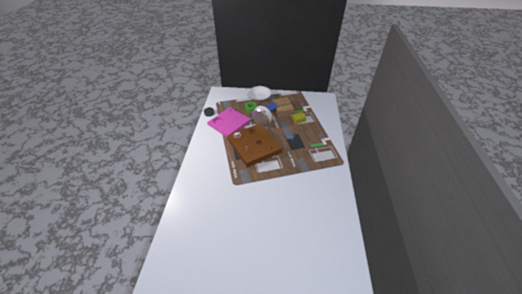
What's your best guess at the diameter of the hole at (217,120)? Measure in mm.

45 millimetres

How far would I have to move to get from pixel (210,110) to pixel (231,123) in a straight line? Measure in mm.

131 millimetres

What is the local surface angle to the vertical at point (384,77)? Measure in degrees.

0 deg

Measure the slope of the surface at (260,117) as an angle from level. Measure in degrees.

89 deg

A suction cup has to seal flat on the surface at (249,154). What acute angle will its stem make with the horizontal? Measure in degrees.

90 deg

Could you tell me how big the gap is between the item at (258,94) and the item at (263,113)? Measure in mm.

108 millimetres

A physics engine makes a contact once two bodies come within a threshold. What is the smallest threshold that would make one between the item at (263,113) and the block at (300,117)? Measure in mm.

100 millimetres

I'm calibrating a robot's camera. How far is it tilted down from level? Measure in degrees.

46 deg

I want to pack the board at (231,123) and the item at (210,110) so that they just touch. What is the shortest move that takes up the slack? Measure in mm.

29 millimetres

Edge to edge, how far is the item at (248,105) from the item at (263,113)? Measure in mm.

51 millimetres

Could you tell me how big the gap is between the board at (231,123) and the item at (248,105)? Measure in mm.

43 millimetres

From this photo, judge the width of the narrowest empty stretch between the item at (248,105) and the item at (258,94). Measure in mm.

20 millimetres

